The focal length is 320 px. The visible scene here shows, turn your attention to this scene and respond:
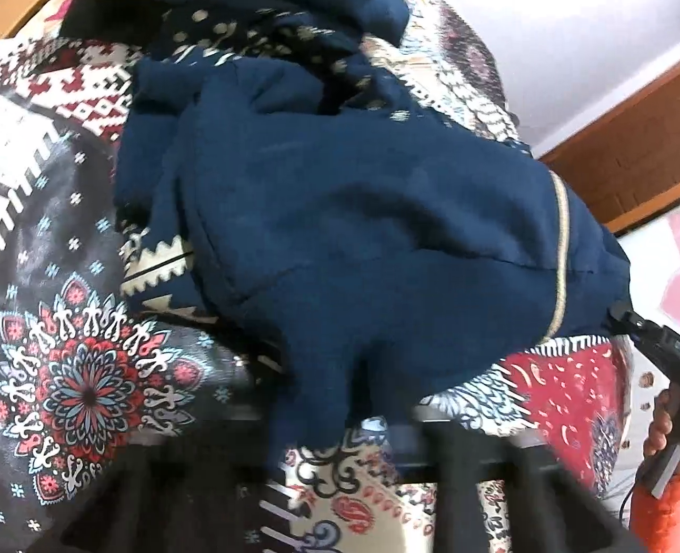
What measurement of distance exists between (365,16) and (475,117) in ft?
0.889

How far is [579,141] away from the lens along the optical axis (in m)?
1.620

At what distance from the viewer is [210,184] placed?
0.346 ft

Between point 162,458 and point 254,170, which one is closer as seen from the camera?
point 162,458

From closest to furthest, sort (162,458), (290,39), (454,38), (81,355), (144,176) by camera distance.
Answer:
(162,458) → (81,355) → (144,176) → (290,39) → (454,38)

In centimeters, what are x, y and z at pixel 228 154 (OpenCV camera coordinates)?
(-4.3, -4.6, 11.2)

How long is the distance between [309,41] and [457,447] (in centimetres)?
20.6

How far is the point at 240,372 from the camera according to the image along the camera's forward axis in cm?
14.0

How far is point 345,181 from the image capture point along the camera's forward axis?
4.56 inches

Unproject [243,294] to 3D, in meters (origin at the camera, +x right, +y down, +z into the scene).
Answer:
(-0.032, 0.006, 0.104)

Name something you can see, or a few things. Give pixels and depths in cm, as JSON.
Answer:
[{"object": "patterned bedspread", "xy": [72, 379], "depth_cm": 9.8}, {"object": "navy sweater", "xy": [363, 225], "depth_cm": 12.0}]

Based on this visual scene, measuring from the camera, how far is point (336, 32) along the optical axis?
0.150 metres

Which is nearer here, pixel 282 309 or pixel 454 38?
pixel 282 309

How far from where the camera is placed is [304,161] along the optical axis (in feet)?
0.386

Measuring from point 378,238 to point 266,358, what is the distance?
7.8 centimetres

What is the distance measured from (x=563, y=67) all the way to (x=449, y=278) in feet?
6.890

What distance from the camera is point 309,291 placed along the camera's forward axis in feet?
0.361

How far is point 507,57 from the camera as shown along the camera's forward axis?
1284 millimetres
